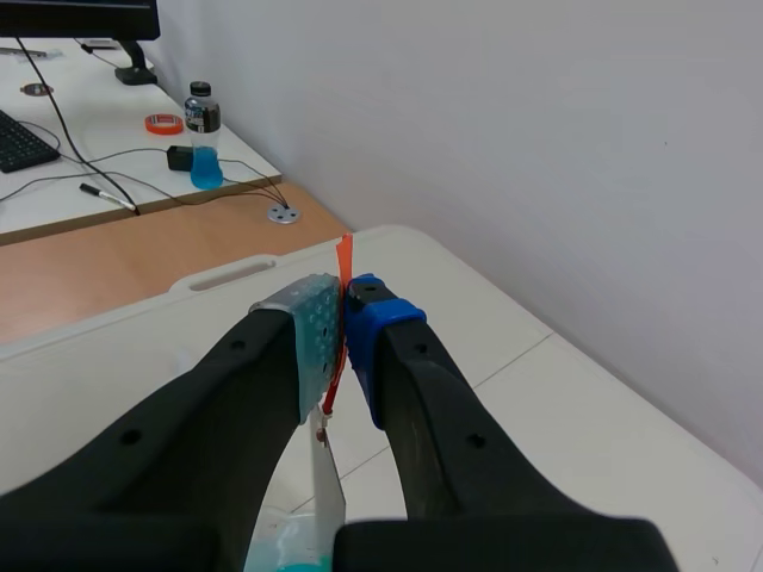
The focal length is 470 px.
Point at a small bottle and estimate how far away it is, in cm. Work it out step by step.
Pixel: (203, 110)
Endpoints: (199, 81), (210, 189)
Span in pixels = √((210 - 199)² + (189 - 81)²) = 109 px
Real span ≈ 22.7 cm
Depth = focal length × real span / span in pixels = 470 × 22.7 / 109 = 97.9 cm
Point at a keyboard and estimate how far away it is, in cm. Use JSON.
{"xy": [22, 149], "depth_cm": 99.2}
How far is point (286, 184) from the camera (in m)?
1.130
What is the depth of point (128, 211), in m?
0.928
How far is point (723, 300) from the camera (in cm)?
54.3
